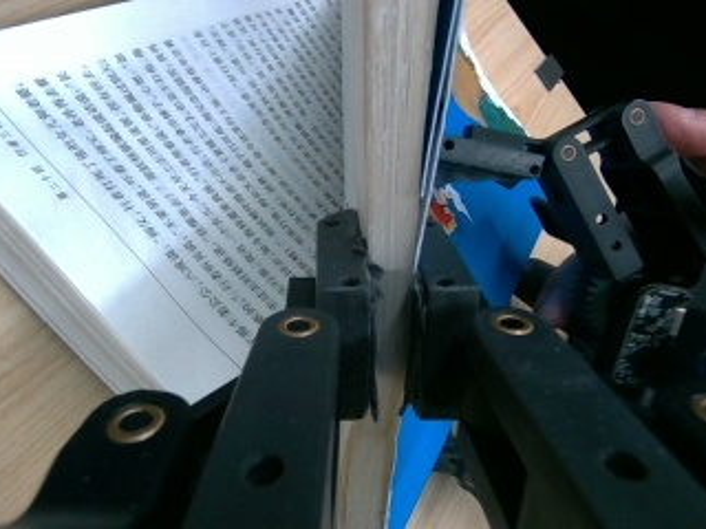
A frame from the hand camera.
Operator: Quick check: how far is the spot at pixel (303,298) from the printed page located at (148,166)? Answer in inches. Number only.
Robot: 4.0
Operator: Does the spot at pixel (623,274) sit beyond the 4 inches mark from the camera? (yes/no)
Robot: yes
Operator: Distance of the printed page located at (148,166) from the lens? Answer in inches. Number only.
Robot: 6.5
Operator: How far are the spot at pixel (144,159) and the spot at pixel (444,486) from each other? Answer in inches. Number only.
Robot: 6.9
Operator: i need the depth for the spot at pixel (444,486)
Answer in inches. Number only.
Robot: 7.9
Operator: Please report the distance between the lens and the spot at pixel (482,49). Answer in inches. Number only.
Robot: 13.2
